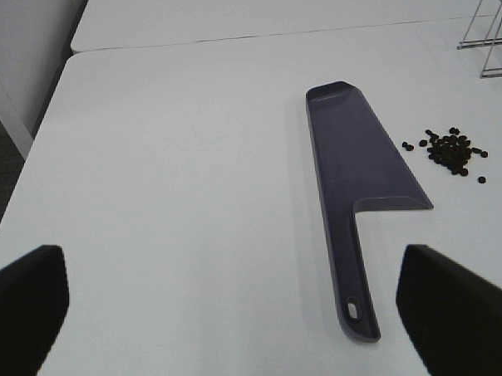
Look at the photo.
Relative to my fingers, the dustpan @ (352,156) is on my right.
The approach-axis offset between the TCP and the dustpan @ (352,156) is 37 cm.
